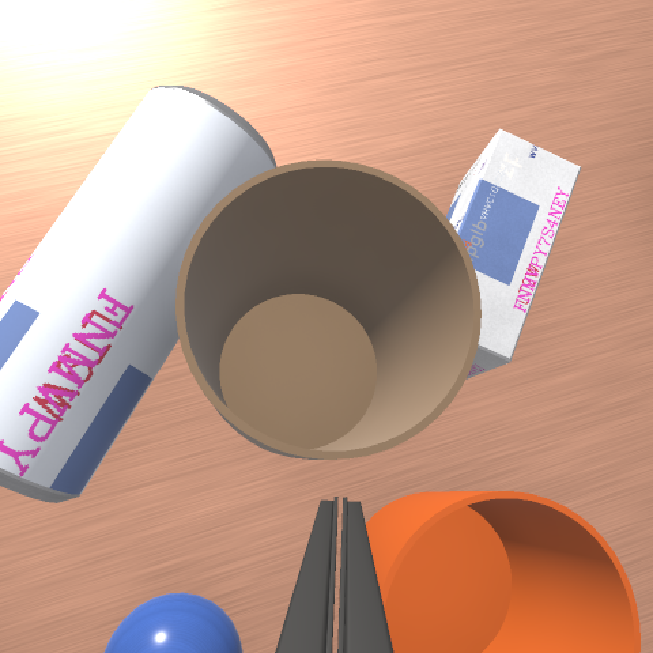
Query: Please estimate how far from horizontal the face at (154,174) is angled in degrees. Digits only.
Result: 3
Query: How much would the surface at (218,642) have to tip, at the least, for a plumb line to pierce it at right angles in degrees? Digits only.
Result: 53
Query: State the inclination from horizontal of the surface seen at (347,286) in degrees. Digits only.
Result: 88
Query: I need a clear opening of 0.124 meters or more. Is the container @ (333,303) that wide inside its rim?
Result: no
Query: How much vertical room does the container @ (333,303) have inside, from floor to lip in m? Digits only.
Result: 0.110
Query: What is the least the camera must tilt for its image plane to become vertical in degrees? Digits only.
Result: 77
